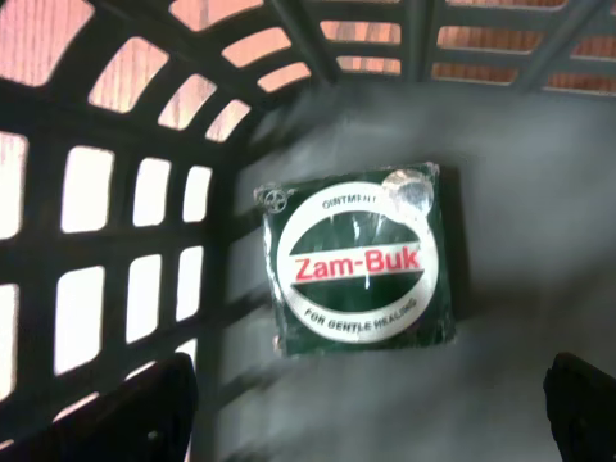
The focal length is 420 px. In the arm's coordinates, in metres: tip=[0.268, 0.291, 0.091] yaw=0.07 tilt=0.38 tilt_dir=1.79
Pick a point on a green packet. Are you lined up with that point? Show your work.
Green packet: pixel (353, 225)
Spot straight below the gripper: (372, 316)
Gap right in the image ≈ -0.007 m
Gap up in the image ≈ 0.032 m
Image right, in the arm's axes = (cos(yaw), sin(yaw)) = (cos(0.07), sin(0.07)) = (0.998, 0.070)
Image up, in the arm's axes = (-sin(yaw), cos(yaw)) = (-0.070, 0.998)
Move = gap right * image right + gap up * image up = -0.007 * (0.998, 0.070) + 0.032 * (-0.070, 0.998) = (-0.009, 0.031) m
New position = tip + move = (0.268, 0.291) + (-0.009, 0.031) = (0.259, 0.322) m
Length of the move = sqrt((-0.009)^2 + 0.031^2) = 0.032 m
Lined up (within 0.02 m)? 0.032 >= 0.02, so no
